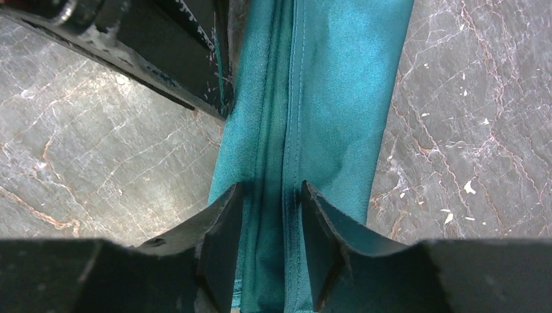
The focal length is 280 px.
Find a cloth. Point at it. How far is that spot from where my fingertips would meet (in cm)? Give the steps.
Where the fingertips would meet: at (271, 189), depth ≈ 15.0 cm
Cloth: at (323, 47), depth ≈ 15.0 cm
Ahead = object depth - fingertip depth = 15.0 - 15.0 = 0.0 cm
Right of the fingertips ≈ 2.8 cm
Down from the fingertips ≈ -7.6 cm
Distance = √(ahead² + right² + down²) = √(0.0² + 2.8² + (-7.6)²) = 8.1 cm
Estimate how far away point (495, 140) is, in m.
0.192
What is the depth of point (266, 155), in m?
0.150
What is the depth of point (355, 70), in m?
0.154
